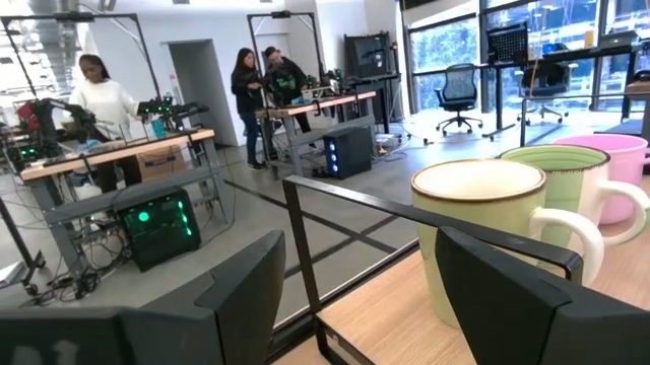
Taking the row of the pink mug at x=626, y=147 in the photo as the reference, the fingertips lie below it.
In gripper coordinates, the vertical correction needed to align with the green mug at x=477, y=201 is 2.8 cm down.
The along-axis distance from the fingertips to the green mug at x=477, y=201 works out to 10.3 cm.
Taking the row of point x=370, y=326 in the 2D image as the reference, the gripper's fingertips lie above it.
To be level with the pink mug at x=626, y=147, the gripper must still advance 26.5 cm.
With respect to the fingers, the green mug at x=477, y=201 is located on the right.
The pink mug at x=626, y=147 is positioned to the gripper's right.
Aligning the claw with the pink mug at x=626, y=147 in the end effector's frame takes 32.5 cm right and 2.9 cm down.
